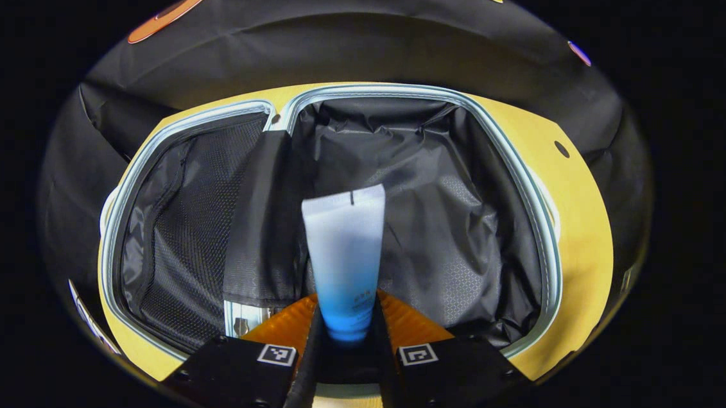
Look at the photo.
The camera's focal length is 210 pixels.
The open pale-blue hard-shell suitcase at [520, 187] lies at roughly 13.8 cm from the camera.
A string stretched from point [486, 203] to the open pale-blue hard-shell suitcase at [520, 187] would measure 4.6 cm.
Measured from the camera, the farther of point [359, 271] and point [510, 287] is point [510, 287].
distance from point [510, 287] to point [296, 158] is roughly 22.9 cm
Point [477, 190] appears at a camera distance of 19.2 cm.
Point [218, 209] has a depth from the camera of 14.1 cm.
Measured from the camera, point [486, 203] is 17.9 cm away.
